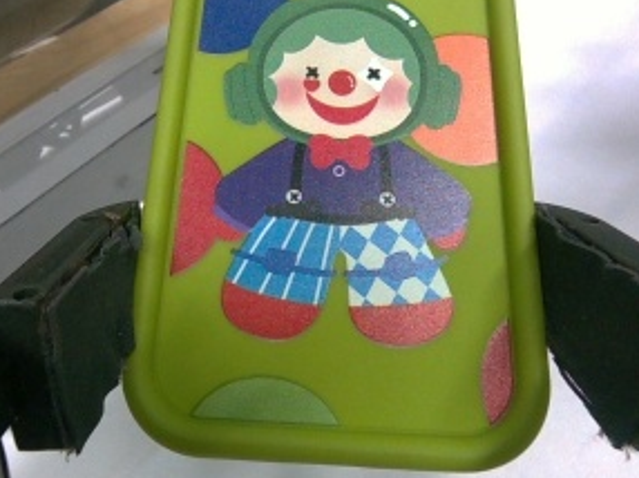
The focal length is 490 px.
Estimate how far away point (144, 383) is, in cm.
7.9
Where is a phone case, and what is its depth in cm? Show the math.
Position in the image: (340, 304)
Opposite edges: (146, 208), (532, 208)
Span in the image = 532 - 146 = 386 px
True span: about 6.8 cm
Depth = focal length * true span / span in the image = 490 * 6.8 / 386 = 8.6 cm
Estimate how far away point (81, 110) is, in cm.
31.4
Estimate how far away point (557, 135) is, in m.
0.263
